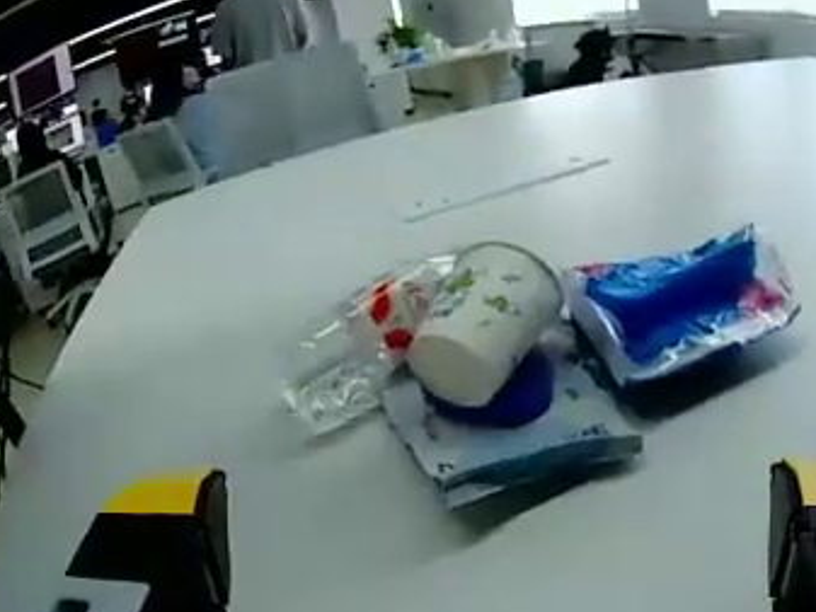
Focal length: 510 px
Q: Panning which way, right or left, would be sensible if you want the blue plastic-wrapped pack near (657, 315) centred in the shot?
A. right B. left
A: A
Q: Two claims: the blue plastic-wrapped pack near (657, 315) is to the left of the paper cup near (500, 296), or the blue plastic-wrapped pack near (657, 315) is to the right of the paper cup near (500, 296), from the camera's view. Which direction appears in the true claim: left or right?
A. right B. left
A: A
